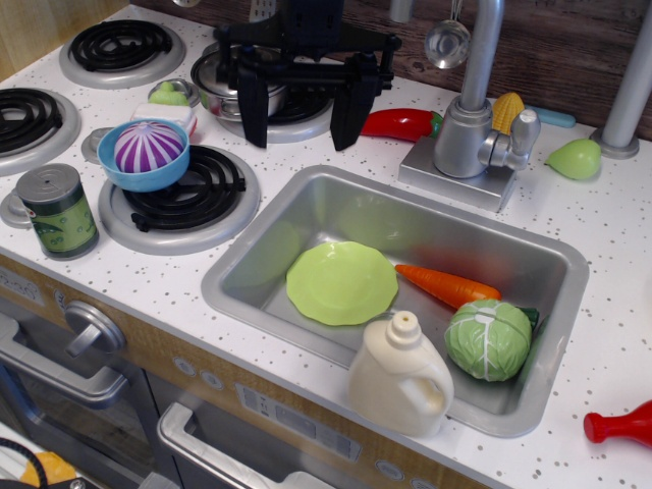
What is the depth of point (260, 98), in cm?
34.2
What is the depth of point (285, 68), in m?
0.345
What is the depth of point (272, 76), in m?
0.344
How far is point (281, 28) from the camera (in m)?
0.340
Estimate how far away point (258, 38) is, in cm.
32.8
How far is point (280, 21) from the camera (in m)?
0.345
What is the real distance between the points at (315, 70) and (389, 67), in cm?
4.4
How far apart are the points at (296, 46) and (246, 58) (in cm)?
2.9
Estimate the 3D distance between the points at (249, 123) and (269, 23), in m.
0.056
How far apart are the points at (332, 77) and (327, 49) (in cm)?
2.3
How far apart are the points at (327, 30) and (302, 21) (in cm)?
1.4
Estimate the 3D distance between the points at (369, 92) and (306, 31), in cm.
5.1
